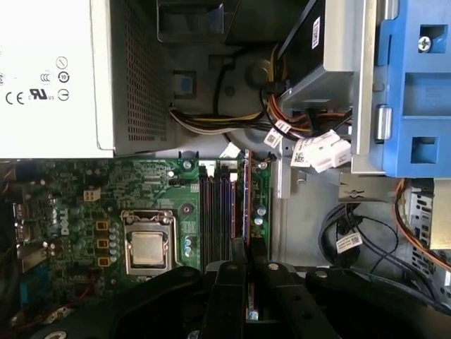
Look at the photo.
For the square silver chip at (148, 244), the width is 3.2 cm.
